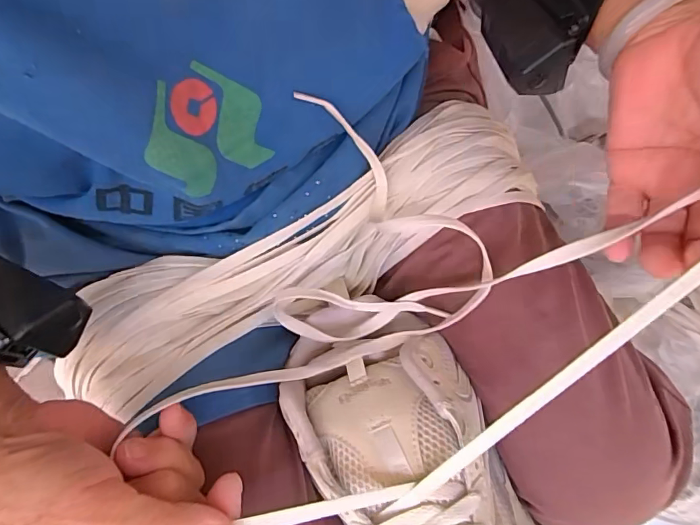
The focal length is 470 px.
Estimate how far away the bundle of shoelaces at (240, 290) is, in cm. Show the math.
Edges: (55, 380), (513, 140)
True span ≈ 33.2 cm
Apparent span = √((513 - 55)² + (380 - 140)²) = 517 px
Depth = focal length · true span / apparent span = 470 · 33.2 / 517 = 30.2 cm
